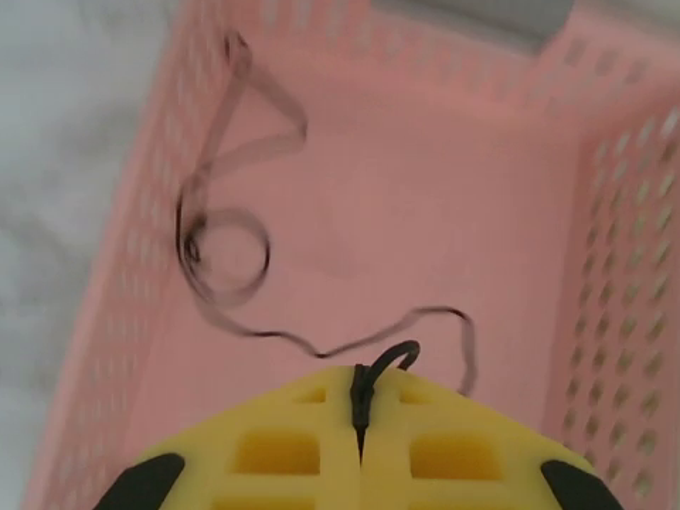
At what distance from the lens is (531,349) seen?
27.5 cm

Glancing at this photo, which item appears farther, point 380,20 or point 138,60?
point 138,60

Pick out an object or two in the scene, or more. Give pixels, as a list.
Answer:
- single black cable (233, 258)

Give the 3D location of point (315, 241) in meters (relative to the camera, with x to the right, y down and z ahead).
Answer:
(-0.012, -0.007, 0.265)

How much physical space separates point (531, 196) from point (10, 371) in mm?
260

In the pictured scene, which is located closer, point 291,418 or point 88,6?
point 291,418

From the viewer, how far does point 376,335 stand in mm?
265

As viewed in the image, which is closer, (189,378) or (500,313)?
(189,378)

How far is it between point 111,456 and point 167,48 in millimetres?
160

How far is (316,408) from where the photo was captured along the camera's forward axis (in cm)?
7.8

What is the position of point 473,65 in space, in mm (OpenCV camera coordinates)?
(62, -88, 251)

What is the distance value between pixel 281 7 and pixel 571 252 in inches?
7.30

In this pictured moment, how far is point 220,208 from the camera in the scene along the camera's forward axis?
0.260 meters

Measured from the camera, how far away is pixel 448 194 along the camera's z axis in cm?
27.8

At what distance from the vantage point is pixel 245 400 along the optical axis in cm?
25.2

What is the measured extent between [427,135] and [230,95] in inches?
3.93

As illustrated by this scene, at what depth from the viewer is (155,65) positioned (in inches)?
10.61

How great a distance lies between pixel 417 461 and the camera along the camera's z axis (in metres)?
0.073
